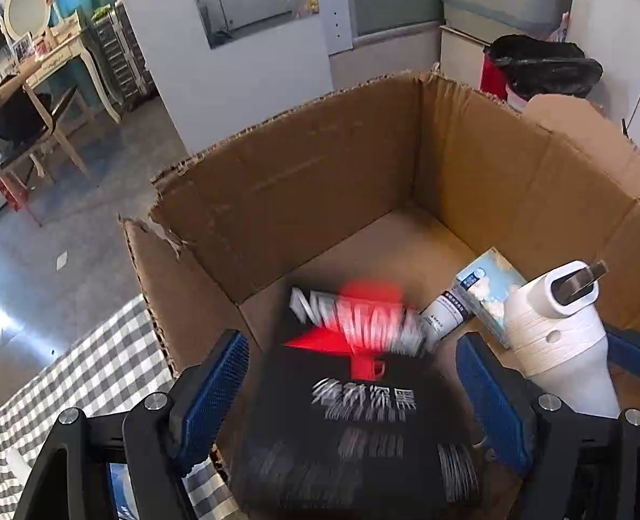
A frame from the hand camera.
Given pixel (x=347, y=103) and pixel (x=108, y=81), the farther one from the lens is pixel (x=108, y=81).
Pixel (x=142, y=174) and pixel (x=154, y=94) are 878mm apart.
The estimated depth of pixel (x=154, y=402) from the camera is 72mm.
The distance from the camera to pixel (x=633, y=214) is 126mm.
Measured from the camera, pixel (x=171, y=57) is 799mm away.
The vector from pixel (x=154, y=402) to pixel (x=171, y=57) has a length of 1062mm.
